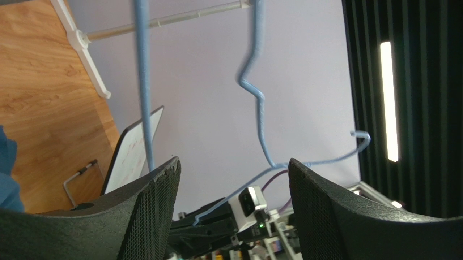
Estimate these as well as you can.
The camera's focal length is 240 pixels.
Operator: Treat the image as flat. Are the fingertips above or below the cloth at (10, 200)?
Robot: In the image, the fingertips are above the cloth at (10, 200).
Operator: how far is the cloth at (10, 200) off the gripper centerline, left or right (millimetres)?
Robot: 249 millimetres to the left, approximately.
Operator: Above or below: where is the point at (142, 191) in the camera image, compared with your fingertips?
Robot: In the camera image, the point at (142, 191) is below the fingertips.
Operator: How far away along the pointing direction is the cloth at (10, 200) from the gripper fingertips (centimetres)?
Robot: 2.4 centimetres more.
